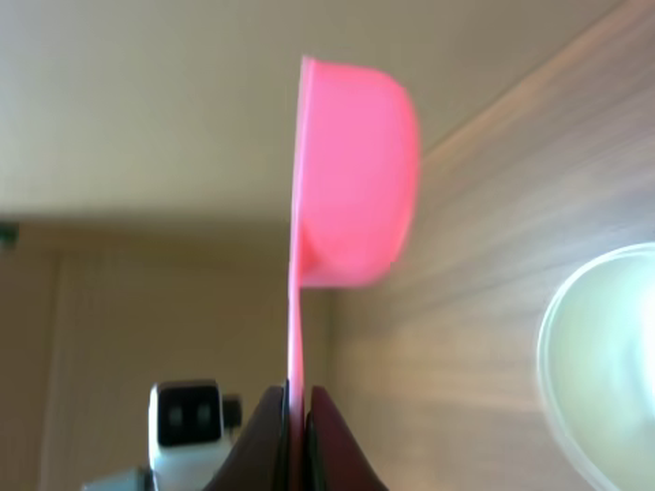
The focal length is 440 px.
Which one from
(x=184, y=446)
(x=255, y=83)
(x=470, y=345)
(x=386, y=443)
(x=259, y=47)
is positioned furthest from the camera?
(x=386, y=443)

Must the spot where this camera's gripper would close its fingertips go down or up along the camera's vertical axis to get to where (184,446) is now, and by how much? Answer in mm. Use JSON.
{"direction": "down", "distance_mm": 89}

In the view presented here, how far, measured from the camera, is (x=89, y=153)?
0.678m

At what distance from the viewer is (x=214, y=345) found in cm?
98.6

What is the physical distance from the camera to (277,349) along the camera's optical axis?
1011 millimetres

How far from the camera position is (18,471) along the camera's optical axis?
855mm

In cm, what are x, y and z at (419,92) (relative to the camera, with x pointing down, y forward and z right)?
(-19.3, 56.3, 11.5)

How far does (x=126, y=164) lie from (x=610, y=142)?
67.0cm

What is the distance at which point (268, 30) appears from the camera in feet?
1.462

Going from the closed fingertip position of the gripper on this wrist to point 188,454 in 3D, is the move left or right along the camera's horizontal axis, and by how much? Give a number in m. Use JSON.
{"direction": "left", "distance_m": 0.078}

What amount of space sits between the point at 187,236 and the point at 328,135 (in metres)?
0.971

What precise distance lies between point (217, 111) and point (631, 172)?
0.467m

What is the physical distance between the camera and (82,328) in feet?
3.055

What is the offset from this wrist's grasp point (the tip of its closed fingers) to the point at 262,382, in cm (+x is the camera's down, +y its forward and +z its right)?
(27.4, 89.3, -14.0)

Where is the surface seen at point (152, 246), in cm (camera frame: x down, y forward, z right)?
(0.2, 99.5, -40.5)

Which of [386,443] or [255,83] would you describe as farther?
[386,443]

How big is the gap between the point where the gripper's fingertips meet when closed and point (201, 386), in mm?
217

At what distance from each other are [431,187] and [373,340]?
322mm

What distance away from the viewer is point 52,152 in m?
0.669

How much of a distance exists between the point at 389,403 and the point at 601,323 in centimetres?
49.5

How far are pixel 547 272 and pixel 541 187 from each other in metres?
0.095

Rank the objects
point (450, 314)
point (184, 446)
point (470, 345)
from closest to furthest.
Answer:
point (184, 446)
point (470, 345)
point (450, 314)

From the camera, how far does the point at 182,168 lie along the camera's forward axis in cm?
73.8

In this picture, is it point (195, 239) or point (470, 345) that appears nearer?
point (470, 345)

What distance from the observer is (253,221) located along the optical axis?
101.4 centimetres

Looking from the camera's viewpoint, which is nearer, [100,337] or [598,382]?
[598,382]

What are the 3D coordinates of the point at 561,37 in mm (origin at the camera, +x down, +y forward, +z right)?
(-220, 479, 246)
